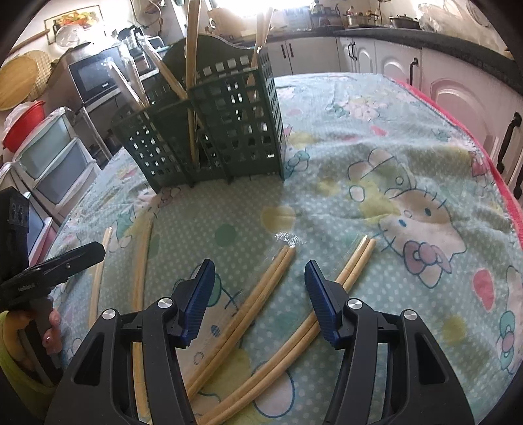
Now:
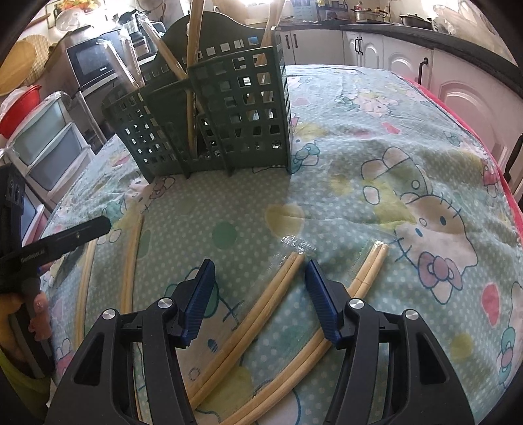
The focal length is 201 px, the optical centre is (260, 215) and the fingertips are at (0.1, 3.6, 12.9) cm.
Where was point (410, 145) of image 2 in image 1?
[396, 145]
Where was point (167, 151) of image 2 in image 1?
[172, 163]
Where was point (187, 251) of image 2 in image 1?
[193, 251]
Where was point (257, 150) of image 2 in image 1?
[252, 159]
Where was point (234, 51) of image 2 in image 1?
[227, 72]
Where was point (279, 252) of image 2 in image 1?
[273, 246]
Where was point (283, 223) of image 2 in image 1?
[277, 222]
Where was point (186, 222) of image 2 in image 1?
[191, 225]
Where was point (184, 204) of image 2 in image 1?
[189, 210]
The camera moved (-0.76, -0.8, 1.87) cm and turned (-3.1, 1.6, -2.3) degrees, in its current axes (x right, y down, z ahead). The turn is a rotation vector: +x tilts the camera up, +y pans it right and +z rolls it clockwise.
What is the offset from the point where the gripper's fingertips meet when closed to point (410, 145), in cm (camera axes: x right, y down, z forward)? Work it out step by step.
In image 1: (396, 145)
Lens distortion: too large to triangulate
Depth by eye ~ 15.7 cm
Right of the camera ~ 15.7 cm
Down from the camera ~ -7.2 cm
From the fingertips = (right, down, depth) - fingertips = (15.7, -7.2, 15.7) - (0.1, 3.6, 12.9) = (15.6, -10.8, 2.8) cm
Between the fingers? no
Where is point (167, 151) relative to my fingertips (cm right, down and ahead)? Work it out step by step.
In image 1: (172, 163)
Lens distortion: too large to triangulate
Depth by eye ~ 18.1 cm
Right of the camera ~ -9.3 cm
Down from the camera ~ -6.4 cm
From the fingertips = (right, down, depth) - fingertips = (-9.3, -6.4, 18.1) - (0.1, 3.6, 12.9) = (-9.4, -10.0, 5.2) cm
Between the fingers? no
